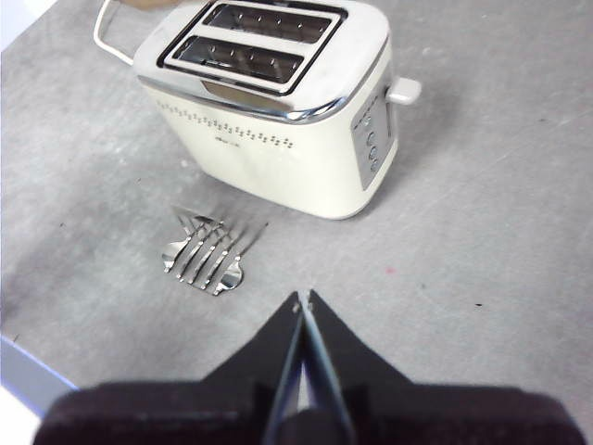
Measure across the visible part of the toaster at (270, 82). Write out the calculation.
Real size ≈ 27.8 cm
Edge pixels: (150, 34), (397, 134)
Size in the image = √((397 − 150)² + (134 − 34)²) = 266 px
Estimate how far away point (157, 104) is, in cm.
43.4
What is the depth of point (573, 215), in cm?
42.5
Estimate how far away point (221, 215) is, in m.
0.527
